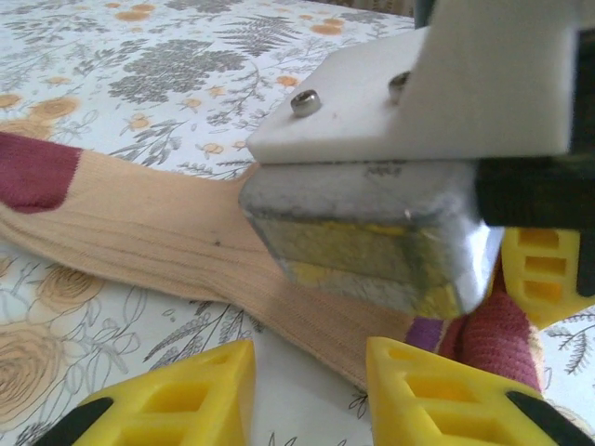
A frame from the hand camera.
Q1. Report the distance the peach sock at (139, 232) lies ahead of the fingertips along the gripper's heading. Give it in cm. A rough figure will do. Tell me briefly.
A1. It's 8 centimeters.

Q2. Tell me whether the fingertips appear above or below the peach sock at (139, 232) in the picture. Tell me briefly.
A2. The fingertips appear below the peach sock at (139, 232) in the picture.

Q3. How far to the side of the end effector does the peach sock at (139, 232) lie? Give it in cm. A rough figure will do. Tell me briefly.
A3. My estimate is 8 centimeters left.

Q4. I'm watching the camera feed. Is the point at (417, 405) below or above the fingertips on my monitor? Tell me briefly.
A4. The point at (417, 405) appears below the fingertips in the frame.

